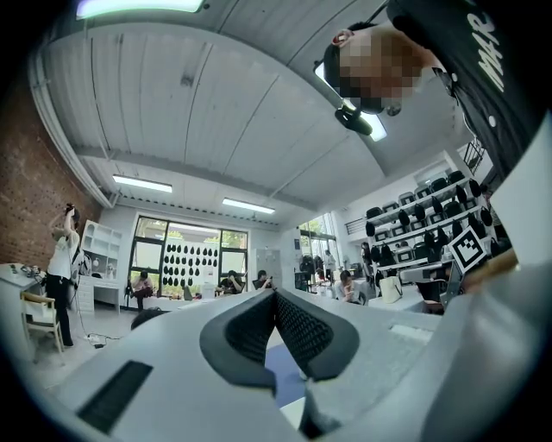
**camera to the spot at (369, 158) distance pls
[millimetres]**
1777 millimetres

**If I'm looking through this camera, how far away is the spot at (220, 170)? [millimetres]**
2229 millimetres

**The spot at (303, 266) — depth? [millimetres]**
5120 millimetres

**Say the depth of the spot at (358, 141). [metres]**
1.490 metres

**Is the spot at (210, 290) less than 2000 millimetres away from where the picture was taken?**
Nope

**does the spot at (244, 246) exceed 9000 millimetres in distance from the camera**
Nope

